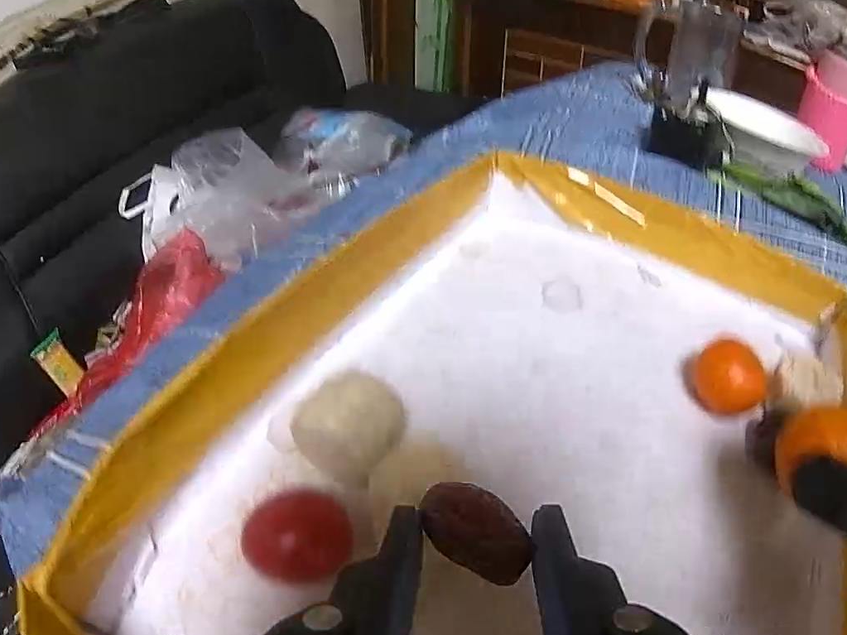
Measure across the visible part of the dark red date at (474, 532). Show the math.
Real size ≈ 1.9 cm
Edge pixels: (454, 563), (499, 497)
Apparent size = √((499 − 454)² + (563 − 497)²) = 80 px
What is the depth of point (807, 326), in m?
0.250
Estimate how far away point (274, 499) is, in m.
0.134
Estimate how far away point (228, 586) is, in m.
0.138
